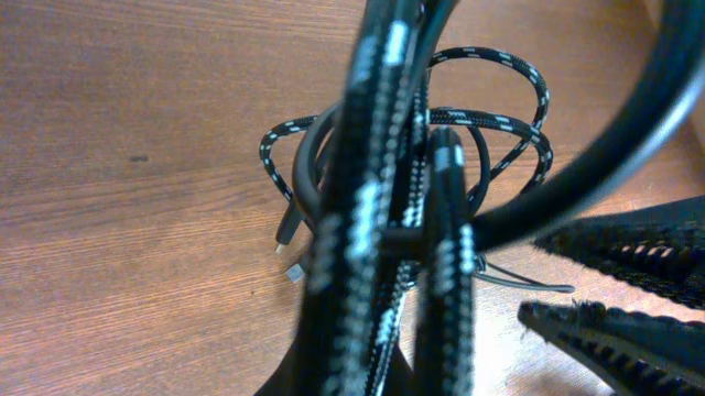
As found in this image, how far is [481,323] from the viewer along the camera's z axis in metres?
0.385

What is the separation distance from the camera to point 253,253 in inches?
11.71

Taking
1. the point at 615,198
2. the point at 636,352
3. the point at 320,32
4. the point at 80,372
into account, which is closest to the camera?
the point at 636,352

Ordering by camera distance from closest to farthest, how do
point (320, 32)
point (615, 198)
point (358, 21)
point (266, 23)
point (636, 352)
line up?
point (636, 352), point (266, 23), point (320, 32), point (358, 21), point (615, 198)

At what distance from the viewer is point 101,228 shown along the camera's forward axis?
255mm

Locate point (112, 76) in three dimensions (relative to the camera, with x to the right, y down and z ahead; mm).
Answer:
(-191, -97, 282)

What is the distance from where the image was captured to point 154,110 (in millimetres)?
289

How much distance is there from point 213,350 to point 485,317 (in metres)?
0.278

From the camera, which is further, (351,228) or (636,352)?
(636,352)

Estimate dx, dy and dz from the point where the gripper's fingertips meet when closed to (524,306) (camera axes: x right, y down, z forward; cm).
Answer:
(7.1, 1.0, 4.9)

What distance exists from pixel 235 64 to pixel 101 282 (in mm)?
212

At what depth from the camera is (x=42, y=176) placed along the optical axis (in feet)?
0.809

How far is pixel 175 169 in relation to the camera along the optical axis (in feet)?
0.938

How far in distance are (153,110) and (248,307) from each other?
0.177m

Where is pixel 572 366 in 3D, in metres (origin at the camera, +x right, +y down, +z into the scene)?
(0.266, 0.205, 0.430)

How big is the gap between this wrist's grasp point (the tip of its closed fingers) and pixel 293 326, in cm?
22.1

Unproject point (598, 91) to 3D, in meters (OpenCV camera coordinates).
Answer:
(0.430, -0.187, 0.620)

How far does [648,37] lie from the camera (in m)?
0.773

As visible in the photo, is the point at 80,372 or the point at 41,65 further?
the point at 41,65

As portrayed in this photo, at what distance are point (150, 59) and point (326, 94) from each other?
0.522 ft

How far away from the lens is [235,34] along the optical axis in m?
0.338

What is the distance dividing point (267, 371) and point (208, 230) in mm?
121

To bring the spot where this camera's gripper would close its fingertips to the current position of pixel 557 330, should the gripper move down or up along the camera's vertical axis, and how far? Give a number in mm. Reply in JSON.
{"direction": "down", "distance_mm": 18}

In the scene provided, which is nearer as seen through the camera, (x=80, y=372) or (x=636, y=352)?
(x=636, y=352)

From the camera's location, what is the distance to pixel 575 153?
541 mm

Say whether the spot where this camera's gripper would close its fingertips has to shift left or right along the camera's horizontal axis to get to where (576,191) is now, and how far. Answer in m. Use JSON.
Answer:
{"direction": "right", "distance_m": 0.039}
